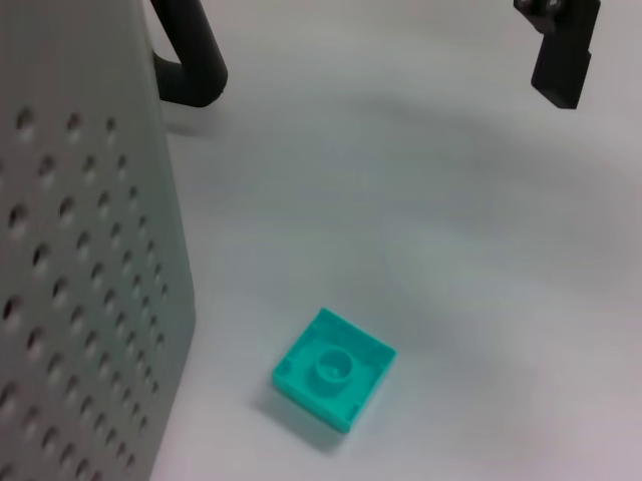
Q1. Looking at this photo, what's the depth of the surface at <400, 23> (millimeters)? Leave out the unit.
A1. 334

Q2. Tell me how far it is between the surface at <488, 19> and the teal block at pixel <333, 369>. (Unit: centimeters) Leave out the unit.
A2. 22.8

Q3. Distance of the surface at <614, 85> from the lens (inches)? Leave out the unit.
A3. 12.2

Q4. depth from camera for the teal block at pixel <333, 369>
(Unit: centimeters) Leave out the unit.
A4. 21.0

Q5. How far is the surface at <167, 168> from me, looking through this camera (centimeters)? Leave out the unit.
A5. 15.5

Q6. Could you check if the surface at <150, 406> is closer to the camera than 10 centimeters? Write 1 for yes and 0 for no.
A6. 0

